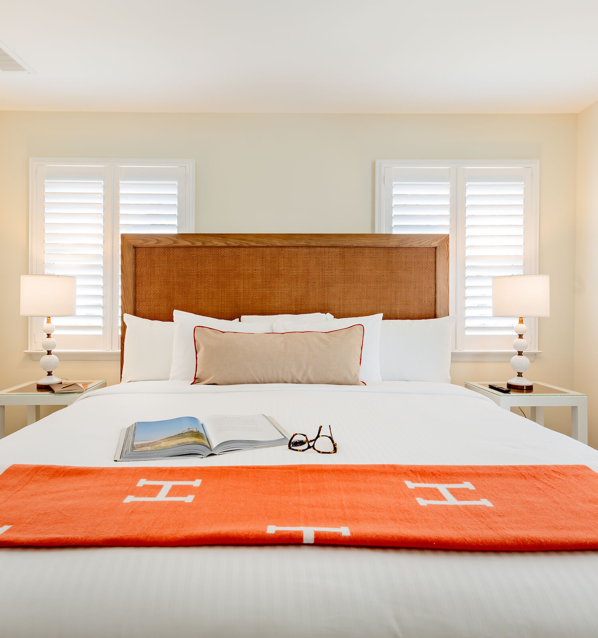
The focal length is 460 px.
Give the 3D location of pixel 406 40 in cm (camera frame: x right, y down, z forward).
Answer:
(54, -139, 229)

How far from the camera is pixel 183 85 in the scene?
2.74 metres

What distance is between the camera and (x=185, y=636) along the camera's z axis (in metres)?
0.67

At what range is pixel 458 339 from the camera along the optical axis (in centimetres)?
315

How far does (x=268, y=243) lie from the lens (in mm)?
2973

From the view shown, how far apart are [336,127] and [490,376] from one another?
6.62 ft

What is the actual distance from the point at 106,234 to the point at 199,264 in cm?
70

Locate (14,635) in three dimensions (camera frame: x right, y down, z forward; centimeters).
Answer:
(-42, 47, 67)

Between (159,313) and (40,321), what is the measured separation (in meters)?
0.84

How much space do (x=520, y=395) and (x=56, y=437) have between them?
234 cm

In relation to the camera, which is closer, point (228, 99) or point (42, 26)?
point (42, 26)

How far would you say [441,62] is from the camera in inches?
98.3

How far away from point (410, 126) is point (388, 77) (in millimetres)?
550

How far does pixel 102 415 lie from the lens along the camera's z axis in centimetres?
175

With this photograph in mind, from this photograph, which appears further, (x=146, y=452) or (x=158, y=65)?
(x=158, y=65)

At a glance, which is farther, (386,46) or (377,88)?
(377,88)

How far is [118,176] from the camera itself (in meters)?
3.08

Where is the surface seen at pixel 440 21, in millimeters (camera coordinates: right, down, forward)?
(664, -1392, 2141)

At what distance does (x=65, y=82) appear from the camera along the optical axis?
2705mm

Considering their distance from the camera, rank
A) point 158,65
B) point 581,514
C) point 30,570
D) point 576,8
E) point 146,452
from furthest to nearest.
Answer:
point 158,65, point 576,8, point 146,452, point 581,514, point 30,570

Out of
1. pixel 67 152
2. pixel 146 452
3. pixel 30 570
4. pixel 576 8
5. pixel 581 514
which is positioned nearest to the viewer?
pixel 30 570

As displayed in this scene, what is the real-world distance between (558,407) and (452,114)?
2155mm

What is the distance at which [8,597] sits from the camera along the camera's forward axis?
70 centimetres
